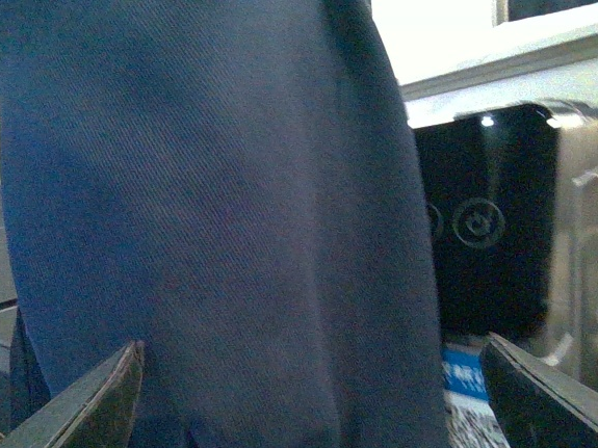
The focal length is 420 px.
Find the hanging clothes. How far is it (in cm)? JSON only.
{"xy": [214, 240], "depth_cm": 10.3}
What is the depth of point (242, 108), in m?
0.105
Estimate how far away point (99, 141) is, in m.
0.101
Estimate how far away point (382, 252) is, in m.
0.153
